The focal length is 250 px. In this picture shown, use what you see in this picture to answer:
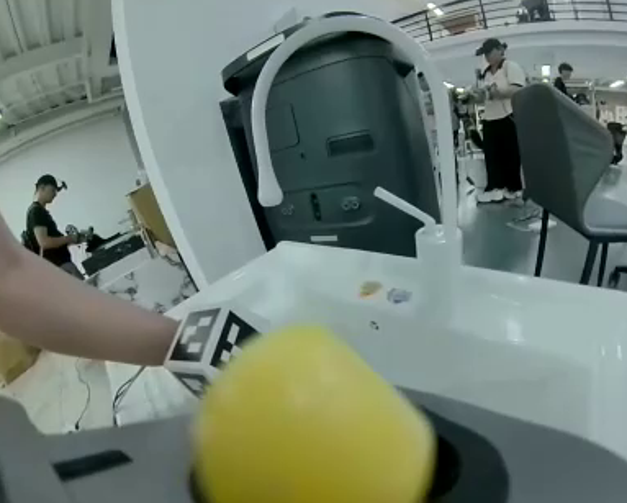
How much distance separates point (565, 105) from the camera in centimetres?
36.7

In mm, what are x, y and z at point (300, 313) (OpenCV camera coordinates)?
(-28, 122, 483)

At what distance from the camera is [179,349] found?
0.206 m

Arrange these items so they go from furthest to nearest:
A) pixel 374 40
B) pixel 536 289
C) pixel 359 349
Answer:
1. pixel 374 40
2. pixel 359 349
3. pixel 536 289

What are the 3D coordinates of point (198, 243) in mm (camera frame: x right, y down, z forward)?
(-359, -27, 765)

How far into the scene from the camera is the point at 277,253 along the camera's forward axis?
629mm

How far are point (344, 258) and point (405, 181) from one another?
0.314 meters

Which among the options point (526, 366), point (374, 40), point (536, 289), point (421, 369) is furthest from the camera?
point (374, 40)

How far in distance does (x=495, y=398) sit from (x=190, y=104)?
0.980 m

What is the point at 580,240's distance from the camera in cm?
108.8

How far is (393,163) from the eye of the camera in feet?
2.019

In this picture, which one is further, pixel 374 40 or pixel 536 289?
pixel 374 40

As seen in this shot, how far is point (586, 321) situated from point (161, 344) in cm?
48.3

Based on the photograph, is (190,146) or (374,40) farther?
(190,146)

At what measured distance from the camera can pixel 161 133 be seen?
2.092ft

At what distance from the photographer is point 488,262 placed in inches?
52.95

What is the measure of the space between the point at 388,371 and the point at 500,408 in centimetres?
17.9

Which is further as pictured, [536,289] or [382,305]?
[382,305]

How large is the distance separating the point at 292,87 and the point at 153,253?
2.974 feet

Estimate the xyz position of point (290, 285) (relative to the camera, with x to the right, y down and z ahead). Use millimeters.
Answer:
(-48, 71, 512)

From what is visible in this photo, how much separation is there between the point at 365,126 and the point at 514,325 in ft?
1.826

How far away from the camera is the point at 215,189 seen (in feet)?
2.555

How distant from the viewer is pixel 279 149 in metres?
0.742
